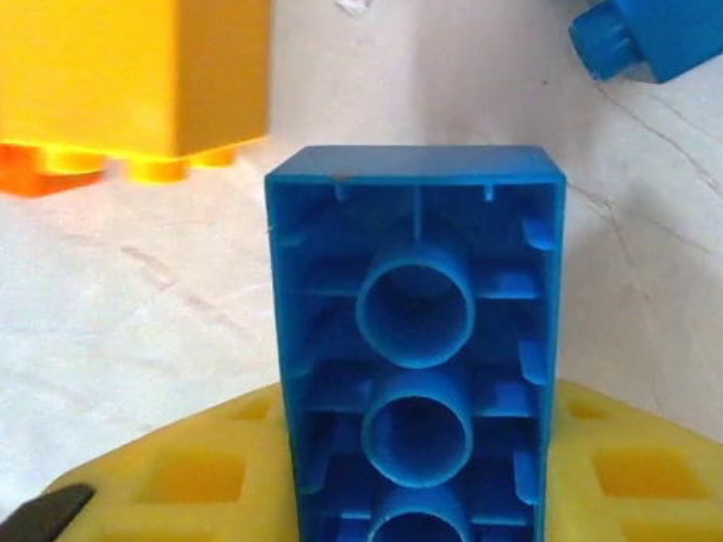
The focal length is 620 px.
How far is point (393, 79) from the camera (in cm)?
11.2
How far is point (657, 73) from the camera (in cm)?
7.3
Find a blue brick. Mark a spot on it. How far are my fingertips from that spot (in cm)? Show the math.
Where the fingertips would meet: pixel (419, 416), depth ~ 9.3 cm
Blue brick: pixel (415, 256), depth ~ 7.0 cm
Ahead = object depth - fingertip depth = 7.0 - 9.3 = -2.3 cm
Right of the fingertips ~ -0.1 cm
Down from the fingertips ~ -2.7 cm
Distance = sqrt(ahead**2 + right**2 + down**2) = sqrt((-2.3)**2 + (-0.1)**2 + (-2.7)**2) = 3.5 cm
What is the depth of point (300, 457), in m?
0.068
